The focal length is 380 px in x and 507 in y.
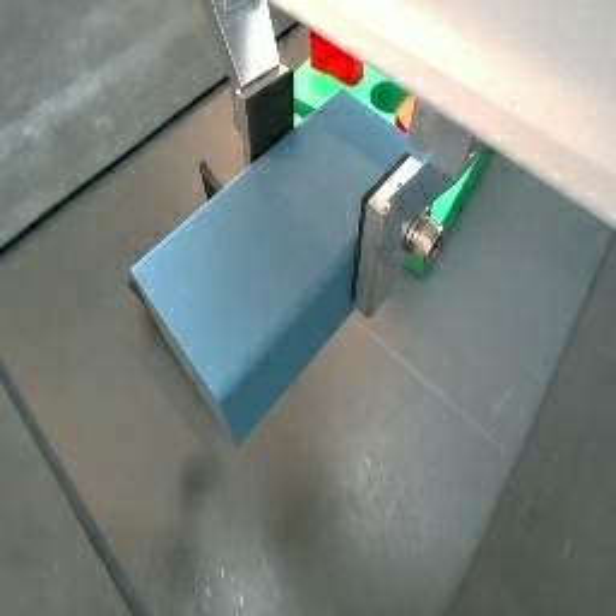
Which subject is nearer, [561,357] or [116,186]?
[561,357]

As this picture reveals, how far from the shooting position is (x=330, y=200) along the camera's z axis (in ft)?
0.42

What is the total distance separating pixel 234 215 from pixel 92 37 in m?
0.47

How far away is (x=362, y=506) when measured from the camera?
0.29m

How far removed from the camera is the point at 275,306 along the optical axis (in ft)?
0.36

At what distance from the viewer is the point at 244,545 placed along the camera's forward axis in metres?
0.28

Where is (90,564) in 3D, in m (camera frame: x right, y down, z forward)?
(-0.149, 0.136, 0.262)

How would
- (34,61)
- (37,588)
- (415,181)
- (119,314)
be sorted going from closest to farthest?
1. (415,181)
2. (37,588)
3. (119,314)
4. (34,61)

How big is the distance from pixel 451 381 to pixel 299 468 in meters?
0.14

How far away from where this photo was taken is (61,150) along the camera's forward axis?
43.9 centimetres

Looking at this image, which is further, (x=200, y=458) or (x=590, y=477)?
(x=200, y=458)

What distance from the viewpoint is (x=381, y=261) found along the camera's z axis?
113 mm

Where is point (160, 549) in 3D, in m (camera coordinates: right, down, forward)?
(-0.105, 0.136, 0.279)

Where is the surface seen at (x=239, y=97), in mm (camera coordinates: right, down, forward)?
(-21, -54, 128)

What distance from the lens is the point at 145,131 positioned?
484mm

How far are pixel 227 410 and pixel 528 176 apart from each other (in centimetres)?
46.0

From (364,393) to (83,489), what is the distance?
0.24m

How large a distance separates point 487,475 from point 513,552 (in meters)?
0.05

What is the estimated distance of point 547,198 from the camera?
16.57 inches

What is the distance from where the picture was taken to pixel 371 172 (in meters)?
0.13

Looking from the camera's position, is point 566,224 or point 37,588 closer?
point 37,588

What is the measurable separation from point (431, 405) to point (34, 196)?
1.502 ft

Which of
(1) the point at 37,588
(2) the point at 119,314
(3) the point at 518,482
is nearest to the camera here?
(1) the point at 37,588
